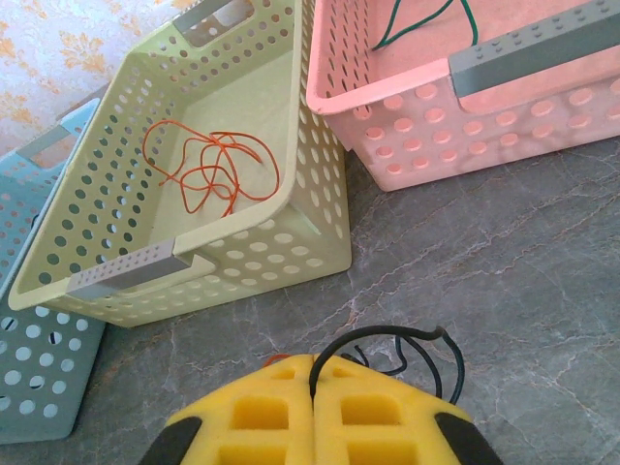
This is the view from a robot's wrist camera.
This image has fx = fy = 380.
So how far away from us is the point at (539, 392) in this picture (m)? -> Approximately 0.148 metres.
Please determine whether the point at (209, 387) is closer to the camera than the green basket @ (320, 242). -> nope
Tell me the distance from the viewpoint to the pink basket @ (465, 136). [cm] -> Depth: 18.5 centimetres.
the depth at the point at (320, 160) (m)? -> 0.208 metres or so.
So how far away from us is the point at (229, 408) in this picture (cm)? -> Looks like 6.7 centimetres.
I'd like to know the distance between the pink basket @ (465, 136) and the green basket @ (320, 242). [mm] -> Straight line: 89 millimetres.
